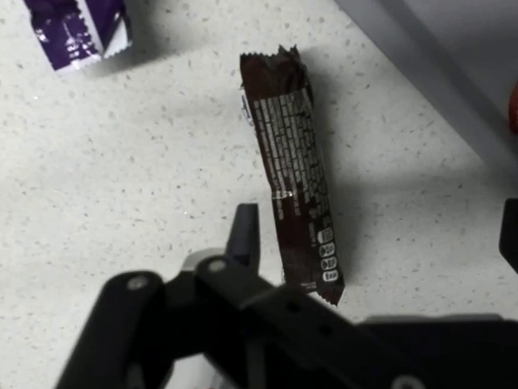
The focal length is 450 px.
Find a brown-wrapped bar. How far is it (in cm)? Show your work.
Location: (295, 179)
Edge pixels: (268, 182), (324, 173)
Apparent size = sqrt((324 - 268)**2 + (182 - 173)**2) = 57 px
True size ~ 2.6 cm
Depth = focal length * true size / apparent size = 450 * 2.6 / 57 = 20.5 cm
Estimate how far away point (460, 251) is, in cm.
25.6
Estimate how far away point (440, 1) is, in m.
0.193
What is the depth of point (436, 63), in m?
0.197
